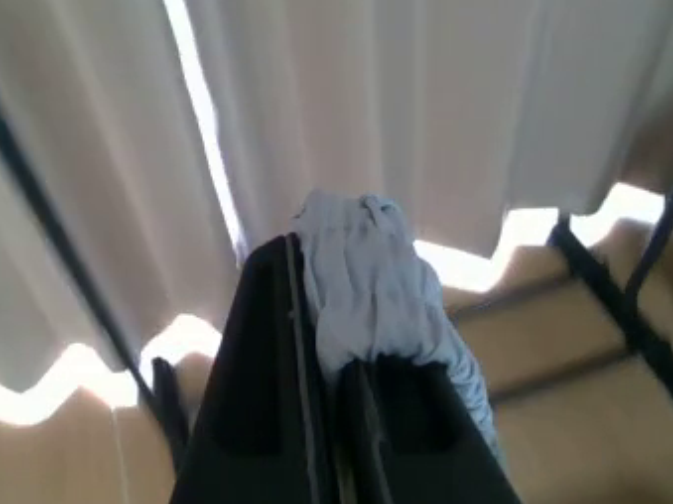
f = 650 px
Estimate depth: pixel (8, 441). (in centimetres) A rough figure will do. 102 cm
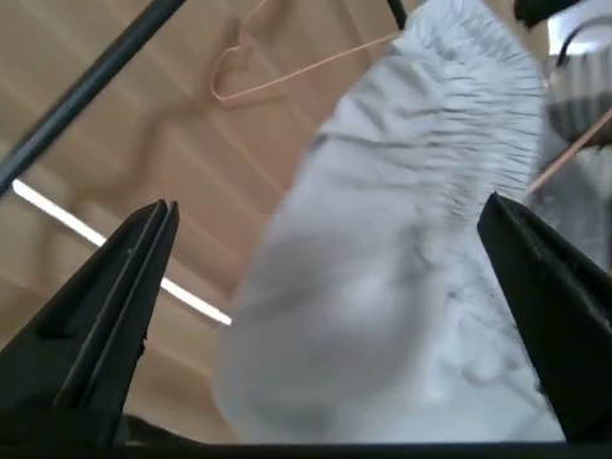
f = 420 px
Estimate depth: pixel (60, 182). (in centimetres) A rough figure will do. 54 cm
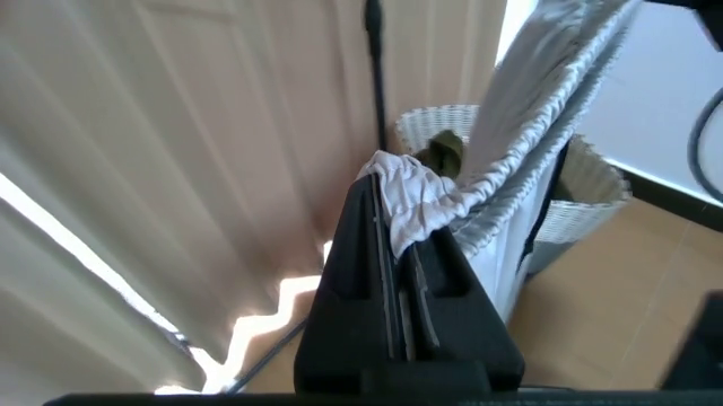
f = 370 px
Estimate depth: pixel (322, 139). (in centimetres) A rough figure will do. 93 cm
